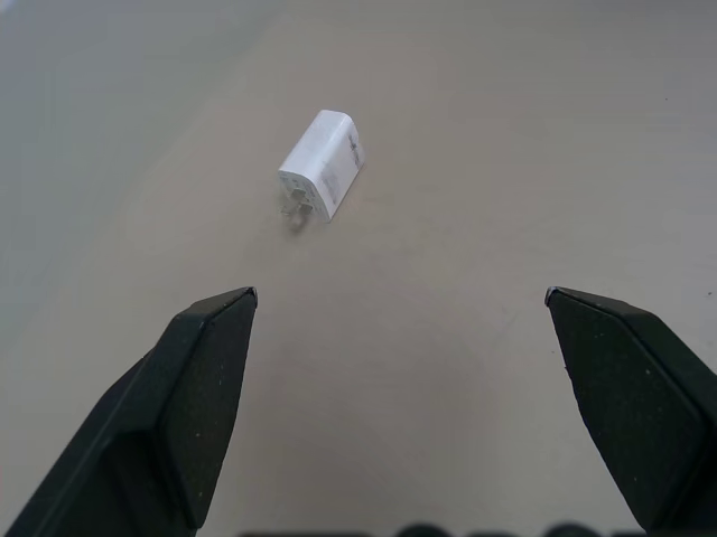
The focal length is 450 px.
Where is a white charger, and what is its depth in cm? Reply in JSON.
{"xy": [319, 170], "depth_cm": 21.6}
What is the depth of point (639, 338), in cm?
7.1
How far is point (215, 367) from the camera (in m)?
0.08
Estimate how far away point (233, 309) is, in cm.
8.8
